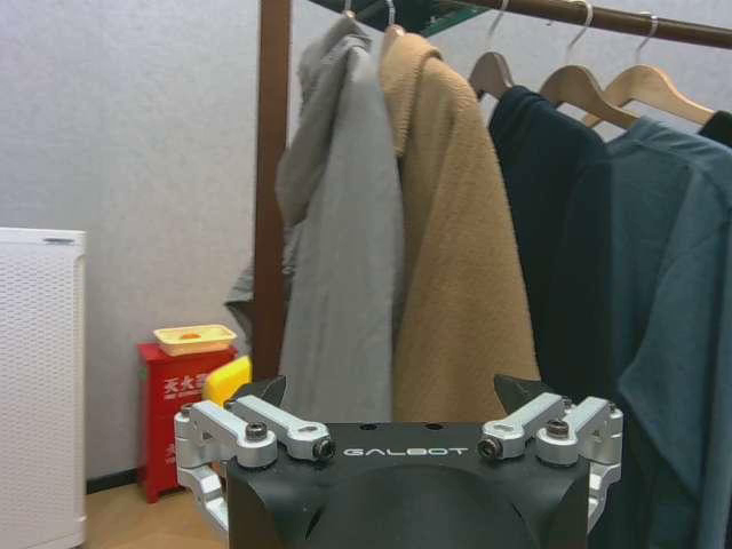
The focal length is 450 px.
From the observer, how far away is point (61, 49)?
46.12 inches

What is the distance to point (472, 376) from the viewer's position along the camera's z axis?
313mm

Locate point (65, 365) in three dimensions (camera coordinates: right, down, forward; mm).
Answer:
(-688, 191, 1018)

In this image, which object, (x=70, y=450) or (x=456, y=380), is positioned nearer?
(x=456, y=380)

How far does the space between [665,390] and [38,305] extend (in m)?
1.142

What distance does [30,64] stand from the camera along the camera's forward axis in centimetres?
114.2

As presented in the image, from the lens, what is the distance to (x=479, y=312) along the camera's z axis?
1.013 feet

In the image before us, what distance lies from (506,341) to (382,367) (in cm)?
8.8

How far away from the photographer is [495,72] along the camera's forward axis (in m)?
0.544

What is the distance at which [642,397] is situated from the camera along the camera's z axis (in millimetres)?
362

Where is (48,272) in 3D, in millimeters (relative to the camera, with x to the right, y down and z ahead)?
(-702, -19, 982)

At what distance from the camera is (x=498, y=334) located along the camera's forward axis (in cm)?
31.0

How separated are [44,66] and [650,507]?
1.524 meters

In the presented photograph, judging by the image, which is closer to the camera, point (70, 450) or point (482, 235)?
point (482, 235)

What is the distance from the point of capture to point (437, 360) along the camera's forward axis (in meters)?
0.314

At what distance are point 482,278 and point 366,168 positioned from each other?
0.360 feet

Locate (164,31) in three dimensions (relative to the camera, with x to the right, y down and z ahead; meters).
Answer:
(-0.592, -0.726, 1.297)

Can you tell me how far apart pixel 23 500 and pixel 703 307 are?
1.326 metres

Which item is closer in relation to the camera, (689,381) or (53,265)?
(689,381)

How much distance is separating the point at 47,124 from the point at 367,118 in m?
1.241

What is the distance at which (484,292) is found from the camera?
30.9 cm
